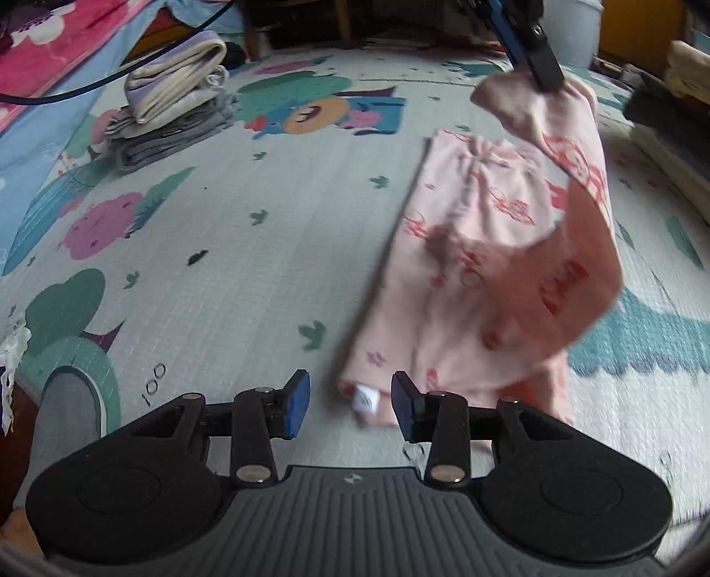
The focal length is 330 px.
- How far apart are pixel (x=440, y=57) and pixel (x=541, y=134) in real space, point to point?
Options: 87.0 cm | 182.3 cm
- 87.0 cm
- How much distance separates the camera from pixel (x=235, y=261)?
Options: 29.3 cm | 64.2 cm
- 29.3 cm
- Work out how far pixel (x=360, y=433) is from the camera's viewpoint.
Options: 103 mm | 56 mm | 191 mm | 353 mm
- 191 mm
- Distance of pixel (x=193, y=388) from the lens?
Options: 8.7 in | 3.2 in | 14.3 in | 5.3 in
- 8.7 in
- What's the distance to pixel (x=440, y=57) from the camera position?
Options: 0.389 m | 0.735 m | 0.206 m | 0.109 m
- 0.735 m
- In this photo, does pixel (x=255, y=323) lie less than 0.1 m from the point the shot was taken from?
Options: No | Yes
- No
